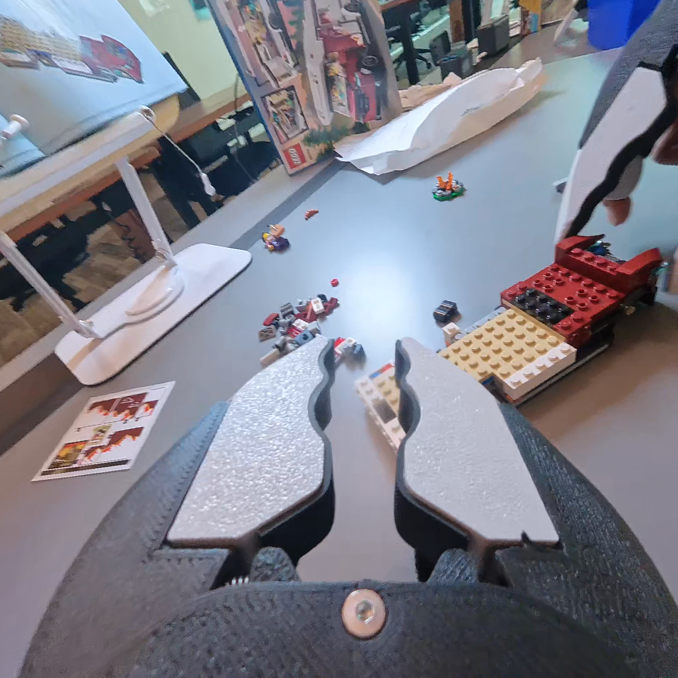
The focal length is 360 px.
| closer to viewer pixel 59,425 vs pixel 421,293 | Pixel 421,293. |
| pixel 349,420 camera depth | 225 mm. |
| measured distance pixel 59,425 to pixel 535,117 | 621 mm. |
| pixel 535,117 distance from lens | 453 mm. |
| more remote of pixel 477,415 and pixel 401,352 | Pixel 401,352. |
| pixel 401,352 / pixel 522,87 distance | 522 mm. |
